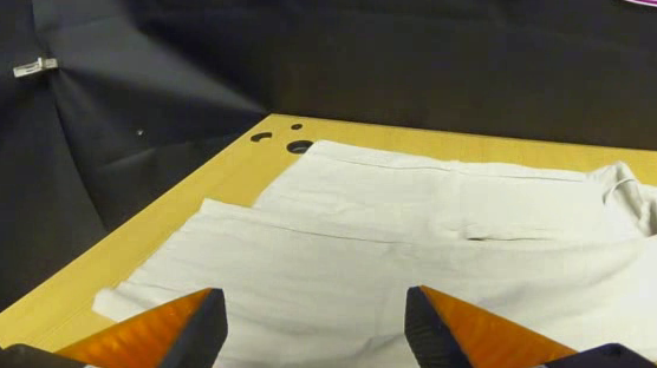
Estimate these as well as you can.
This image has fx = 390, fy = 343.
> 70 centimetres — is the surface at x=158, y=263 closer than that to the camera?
Yes
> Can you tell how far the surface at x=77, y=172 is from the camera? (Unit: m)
0.753 metres.
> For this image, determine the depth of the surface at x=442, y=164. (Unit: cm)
Maybe 58.9 centimetres.
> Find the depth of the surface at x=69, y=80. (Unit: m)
0.657 metres.
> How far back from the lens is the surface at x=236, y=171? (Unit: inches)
24.0 inches or so.
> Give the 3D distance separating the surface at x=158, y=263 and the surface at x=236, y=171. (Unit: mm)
I get 240 millimetres.
